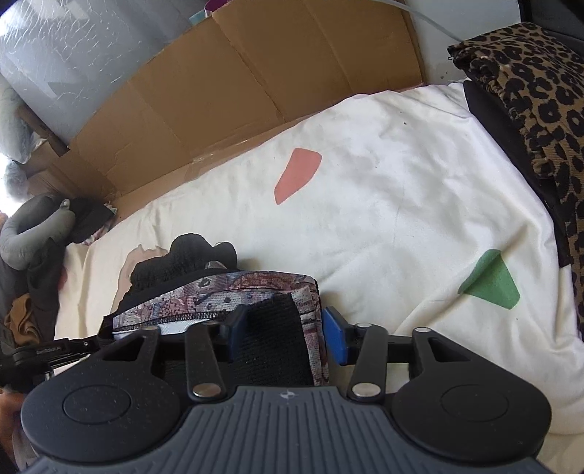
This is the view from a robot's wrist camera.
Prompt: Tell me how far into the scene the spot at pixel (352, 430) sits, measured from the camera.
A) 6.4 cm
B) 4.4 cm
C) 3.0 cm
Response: B)

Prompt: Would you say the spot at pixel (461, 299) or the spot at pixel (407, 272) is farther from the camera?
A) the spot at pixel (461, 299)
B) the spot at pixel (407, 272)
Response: B)

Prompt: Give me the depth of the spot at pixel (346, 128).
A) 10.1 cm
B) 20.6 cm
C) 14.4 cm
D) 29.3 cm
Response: D)

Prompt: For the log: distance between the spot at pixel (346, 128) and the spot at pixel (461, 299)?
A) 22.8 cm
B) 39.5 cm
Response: A)

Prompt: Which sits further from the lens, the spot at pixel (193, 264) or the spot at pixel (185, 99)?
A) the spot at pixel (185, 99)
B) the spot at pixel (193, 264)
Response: A)

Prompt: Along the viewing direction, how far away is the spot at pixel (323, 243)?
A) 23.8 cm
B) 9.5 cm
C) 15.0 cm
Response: A)

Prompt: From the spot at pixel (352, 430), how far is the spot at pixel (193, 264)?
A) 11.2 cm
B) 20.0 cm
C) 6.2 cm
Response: B)

